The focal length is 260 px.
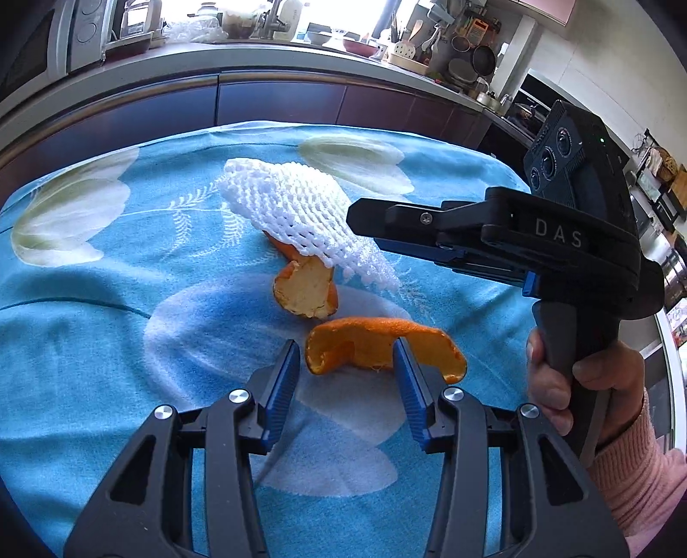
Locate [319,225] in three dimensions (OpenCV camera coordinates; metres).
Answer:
(-0.013, -0.025, 0.126)

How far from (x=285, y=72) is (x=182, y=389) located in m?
0.586

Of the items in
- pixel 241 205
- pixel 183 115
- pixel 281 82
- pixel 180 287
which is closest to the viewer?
pixel 241 205

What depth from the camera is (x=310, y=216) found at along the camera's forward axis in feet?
0.410

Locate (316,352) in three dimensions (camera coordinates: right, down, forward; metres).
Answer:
(-0.014, 0.034, 0.117)

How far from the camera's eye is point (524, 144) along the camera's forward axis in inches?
40.70

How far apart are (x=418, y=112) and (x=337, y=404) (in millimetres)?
1020

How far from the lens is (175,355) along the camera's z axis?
10.6cm

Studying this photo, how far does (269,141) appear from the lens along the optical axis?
23.2 centimetres

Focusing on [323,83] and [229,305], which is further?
[323,83]

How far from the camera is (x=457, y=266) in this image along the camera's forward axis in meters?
0.165

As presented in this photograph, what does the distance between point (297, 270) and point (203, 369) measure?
0.071 meters

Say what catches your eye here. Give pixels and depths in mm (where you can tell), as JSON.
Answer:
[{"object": "counter", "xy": [258, 65], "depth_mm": 369}, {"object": "blue flowered tablecloth", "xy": [86, 344]}, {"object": "white foam fruit net", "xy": [301, 215]}, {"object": "longer curved orange peel", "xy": [378, 341], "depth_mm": 124}]

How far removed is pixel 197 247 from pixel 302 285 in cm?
7.6

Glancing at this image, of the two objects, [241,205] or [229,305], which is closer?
[241,205]

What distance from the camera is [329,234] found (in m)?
0.128

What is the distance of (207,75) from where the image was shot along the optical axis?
12.76 inches

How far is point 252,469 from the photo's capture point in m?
0.087
